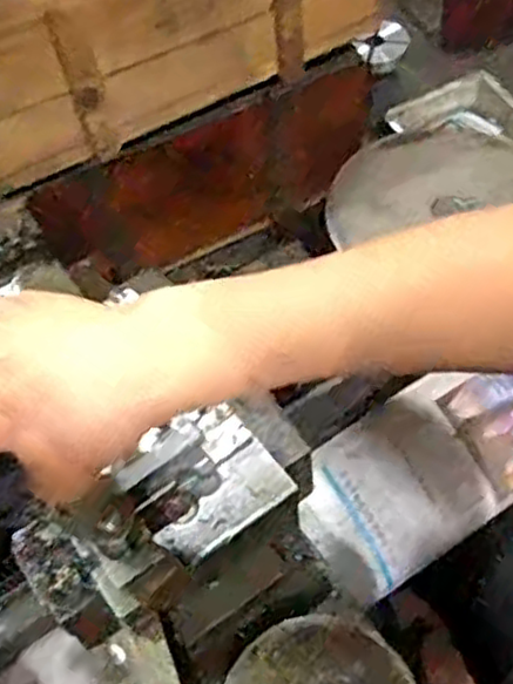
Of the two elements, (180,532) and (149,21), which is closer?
(180,532)

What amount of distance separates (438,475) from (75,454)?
37.1cm

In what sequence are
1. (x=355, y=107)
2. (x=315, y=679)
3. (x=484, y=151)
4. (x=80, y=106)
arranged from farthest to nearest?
(x=355, y=107) > (x=484, y=151) > (x=80, y=106) > (x=315, y=679)

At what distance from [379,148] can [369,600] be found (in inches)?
13.85

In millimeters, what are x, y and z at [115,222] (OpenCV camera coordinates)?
(-121, -104, 689)

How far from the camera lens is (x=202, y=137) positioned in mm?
677

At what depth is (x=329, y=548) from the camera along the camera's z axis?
1.996 feet

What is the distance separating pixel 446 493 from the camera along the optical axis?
24.57 inches

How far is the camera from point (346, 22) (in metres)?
0.658

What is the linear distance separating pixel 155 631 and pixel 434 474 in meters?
0.287

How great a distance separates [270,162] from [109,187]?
0.484ft

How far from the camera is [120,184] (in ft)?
2.204

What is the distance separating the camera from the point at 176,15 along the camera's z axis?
57.7 centimetres

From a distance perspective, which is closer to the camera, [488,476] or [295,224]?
[488,476]

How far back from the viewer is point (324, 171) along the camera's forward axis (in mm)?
746

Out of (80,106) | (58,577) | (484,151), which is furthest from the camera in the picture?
(484,151)

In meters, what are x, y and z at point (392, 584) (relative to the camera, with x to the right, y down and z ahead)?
(0.101, 0.179, 0.602)

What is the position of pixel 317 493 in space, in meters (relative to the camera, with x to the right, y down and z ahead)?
(0.046, 0.112, 0.606)

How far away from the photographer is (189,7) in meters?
0.577

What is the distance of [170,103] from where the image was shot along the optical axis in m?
0.624

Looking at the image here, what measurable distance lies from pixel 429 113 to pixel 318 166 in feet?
0.585

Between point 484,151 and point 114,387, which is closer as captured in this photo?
point 114,387

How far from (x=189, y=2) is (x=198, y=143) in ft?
0.426
